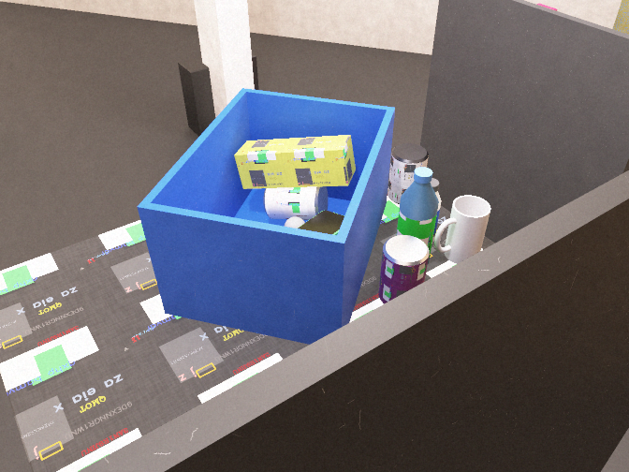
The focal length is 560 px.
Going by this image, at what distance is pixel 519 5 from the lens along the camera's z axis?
1116mm

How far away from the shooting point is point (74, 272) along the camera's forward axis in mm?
1011

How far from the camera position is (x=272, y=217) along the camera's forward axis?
3.588 feet

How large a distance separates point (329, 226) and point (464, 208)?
0.25m

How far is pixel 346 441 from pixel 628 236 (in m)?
0.26

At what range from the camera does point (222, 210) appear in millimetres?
1062

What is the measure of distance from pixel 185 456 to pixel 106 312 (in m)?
0.77

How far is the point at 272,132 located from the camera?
111.7 cm

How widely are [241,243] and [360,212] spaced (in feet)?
0.60

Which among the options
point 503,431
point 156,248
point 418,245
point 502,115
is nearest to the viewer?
point 503,431

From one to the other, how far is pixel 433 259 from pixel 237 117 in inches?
17.87

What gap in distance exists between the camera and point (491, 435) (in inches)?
18.84

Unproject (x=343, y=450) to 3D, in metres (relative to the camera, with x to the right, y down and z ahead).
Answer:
(0.017, 0.122, 0.317)

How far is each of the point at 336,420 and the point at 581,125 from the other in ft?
3.32

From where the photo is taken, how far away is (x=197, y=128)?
276.0 centimetres

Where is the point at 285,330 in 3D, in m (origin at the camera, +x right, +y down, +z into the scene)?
(-0.046, 0.147, 0.875)

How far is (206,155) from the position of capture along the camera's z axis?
37.52 inches

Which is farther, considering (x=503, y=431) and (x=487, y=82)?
(x=487, y=82)

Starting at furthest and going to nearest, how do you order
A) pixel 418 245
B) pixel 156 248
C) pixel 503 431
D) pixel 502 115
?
pixel 502 115, pixel 418 245, pixel 156 248, pixel 503 431

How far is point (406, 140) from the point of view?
2.75 metres

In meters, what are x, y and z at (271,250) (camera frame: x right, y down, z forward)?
(-0.059, 0.020, 0.774)
